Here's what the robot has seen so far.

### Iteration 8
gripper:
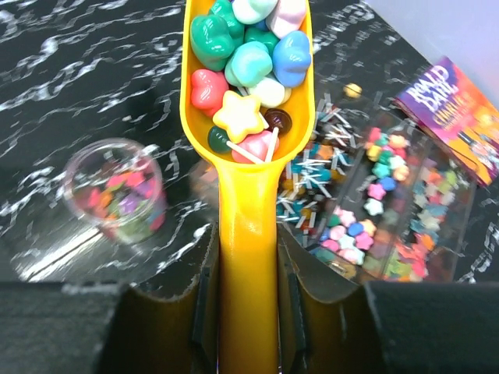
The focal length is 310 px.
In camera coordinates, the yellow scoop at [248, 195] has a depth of 11.6 centimeters.

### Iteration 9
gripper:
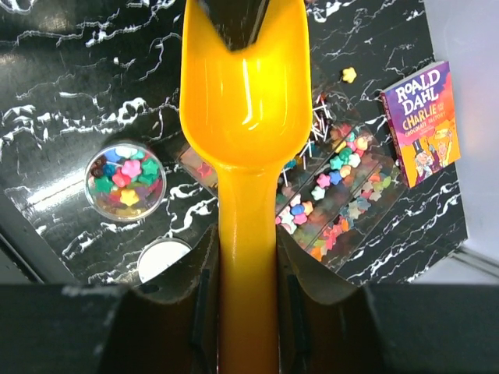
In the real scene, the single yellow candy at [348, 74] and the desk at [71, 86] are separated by 40.3 centimeters, point to point.
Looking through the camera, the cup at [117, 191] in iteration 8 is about 35.7 centimeters away.
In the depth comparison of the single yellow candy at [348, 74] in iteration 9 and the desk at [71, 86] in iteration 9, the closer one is the desk.

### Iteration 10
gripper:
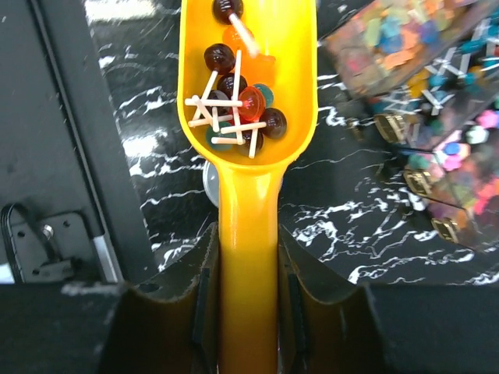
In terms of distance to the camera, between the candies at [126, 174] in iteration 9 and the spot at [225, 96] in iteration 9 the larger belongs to the candies at [126, 174] in iteration 9.
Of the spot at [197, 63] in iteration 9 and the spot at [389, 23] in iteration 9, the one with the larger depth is the spot at [389, 23] in iteration 9.
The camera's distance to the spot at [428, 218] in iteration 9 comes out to 64.8 centimeters.
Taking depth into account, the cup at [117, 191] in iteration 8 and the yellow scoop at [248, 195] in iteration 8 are 28.7 centimeters apart.
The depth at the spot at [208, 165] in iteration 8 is 40.8 centimeters.
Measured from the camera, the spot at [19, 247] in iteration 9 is 39.3 centimeters away.
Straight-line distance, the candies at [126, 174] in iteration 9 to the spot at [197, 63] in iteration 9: 26.7 centimeters.
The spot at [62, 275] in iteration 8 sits 33.3 centimeters from the camera.
